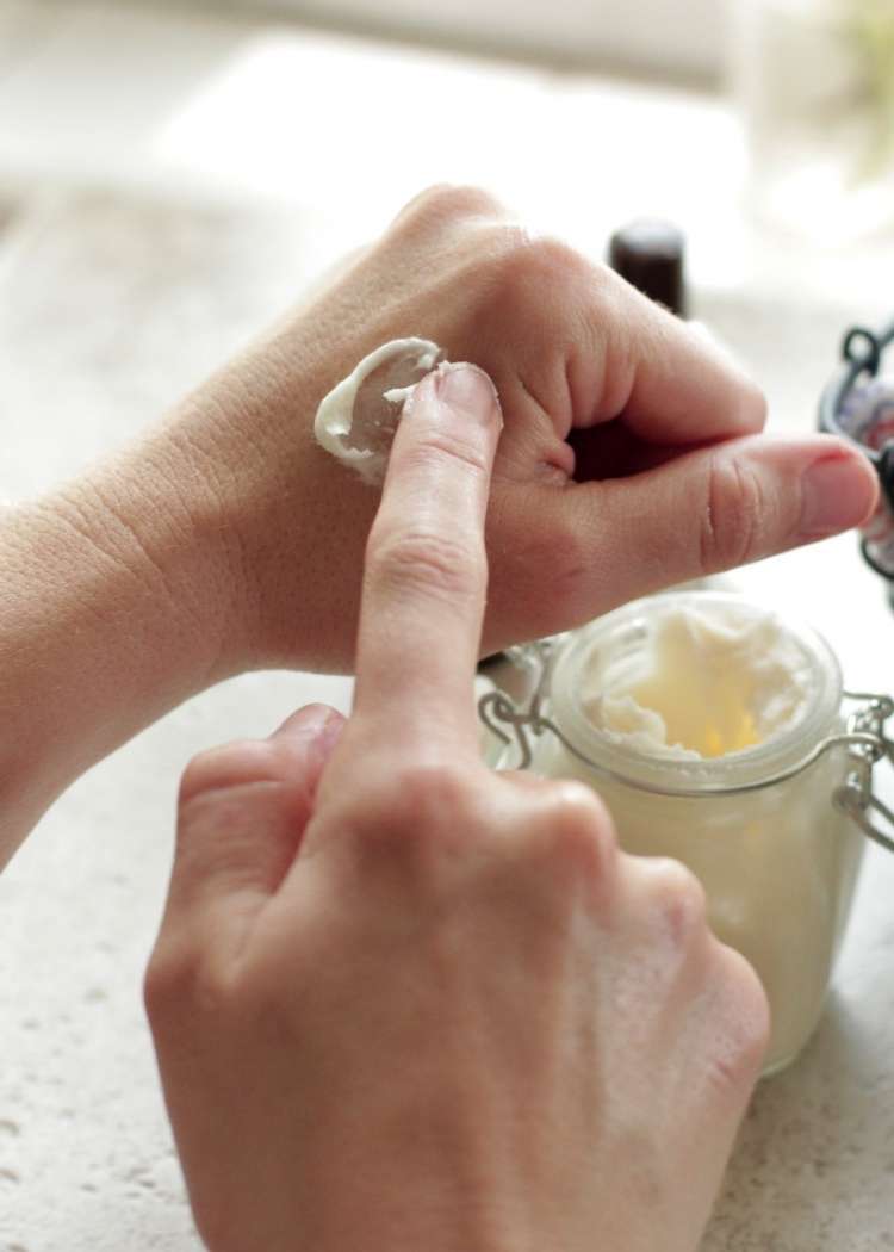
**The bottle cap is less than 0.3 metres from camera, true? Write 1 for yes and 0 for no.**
0

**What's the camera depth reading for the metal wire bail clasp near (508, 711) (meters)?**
0.456

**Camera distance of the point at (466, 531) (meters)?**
0.397

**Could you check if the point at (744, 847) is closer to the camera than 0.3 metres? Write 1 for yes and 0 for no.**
0

